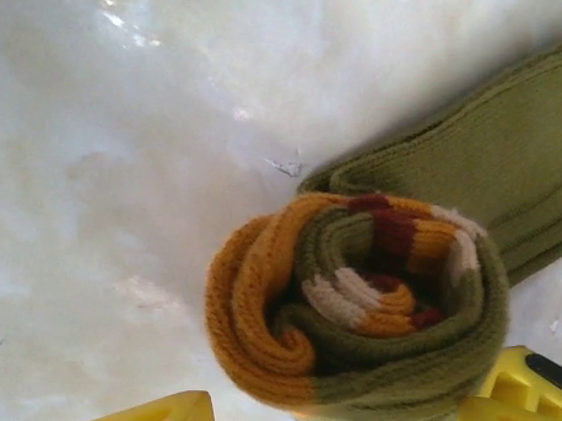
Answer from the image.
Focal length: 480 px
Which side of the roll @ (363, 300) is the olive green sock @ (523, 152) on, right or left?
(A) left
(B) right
B
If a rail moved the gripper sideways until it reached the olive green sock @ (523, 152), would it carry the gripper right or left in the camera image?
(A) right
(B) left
A
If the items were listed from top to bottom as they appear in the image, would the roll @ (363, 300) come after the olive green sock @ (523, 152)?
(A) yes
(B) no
A
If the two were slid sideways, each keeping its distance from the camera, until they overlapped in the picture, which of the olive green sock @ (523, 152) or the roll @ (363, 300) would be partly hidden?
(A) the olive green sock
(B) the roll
A
